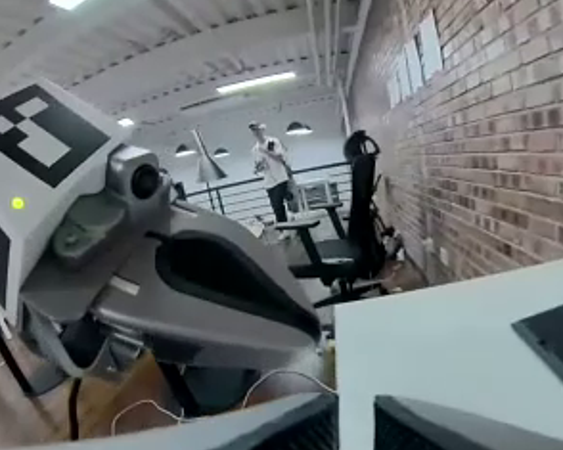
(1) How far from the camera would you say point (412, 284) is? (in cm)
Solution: Point (412, 284) sits about 199 centimetres away.
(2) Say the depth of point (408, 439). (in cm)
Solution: It's roughly 7 centimetres from the lens.
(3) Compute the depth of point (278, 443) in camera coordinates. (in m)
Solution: About 0.07 metres.
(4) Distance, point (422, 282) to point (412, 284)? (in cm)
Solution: About 8 centimetres.
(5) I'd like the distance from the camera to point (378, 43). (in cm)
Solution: I'd say 224 centimetres.
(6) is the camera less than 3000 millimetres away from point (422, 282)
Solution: yes
